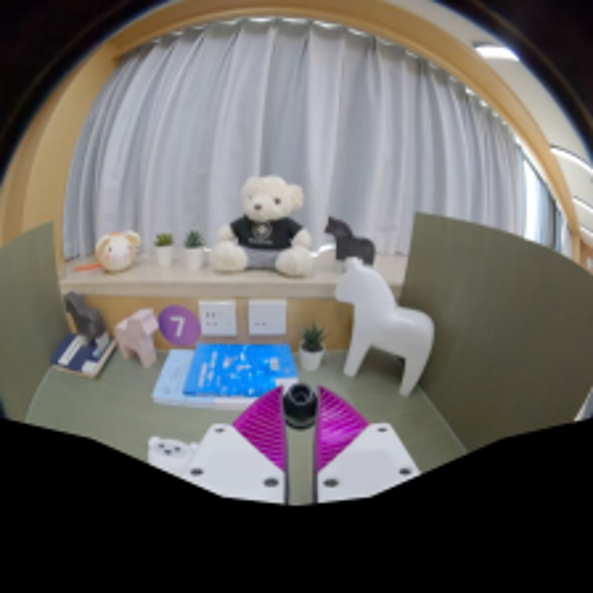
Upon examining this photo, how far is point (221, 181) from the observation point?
0.757m

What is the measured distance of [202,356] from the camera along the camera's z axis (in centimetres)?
49.3

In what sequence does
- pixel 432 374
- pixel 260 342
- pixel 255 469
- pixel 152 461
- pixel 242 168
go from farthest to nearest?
pixel 242 168, pixel 260 342, pixel 432 374, pixel 152 461, pixel 255 469

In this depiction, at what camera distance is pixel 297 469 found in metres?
0.288

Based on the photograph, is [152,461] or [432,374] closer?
[152,461]

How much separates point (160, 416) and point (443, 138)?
4.823 feet

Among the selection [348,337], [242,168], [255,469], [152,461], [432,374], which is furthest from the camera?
[242,168]

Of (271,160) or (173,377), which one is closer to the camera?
(173,377)

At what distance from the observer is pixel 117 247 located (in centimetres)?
47.3

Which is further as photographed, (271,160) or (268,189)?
(271,160)

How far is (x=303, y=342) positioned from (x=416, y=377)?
0.271 meters

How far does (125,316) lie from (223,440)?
56.8 centimetres

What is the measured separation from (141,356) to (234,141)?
79.7 centimetres

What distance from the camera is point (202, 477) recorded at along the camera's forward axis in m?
0.059

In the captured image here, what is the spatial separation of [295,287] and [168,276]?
12.13 inches

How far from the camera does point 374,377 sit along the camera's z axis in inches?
20.25

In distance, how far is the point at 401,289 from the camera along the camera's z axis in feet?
1.865

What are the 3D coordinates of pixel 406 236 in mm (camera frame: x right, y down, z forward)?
(531, -286, 1014)

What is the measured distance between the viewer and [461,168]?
77.4 centimetres

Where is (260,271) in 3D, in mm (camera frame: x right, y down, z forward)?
(-90, -61, 570)

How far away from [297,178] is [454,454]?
3.255 ft

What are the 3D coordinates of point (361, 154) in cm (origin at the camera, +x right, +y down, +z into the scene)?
(28.0, -61.3, 84.5)

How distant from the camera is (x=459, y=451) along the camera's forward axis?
274mm
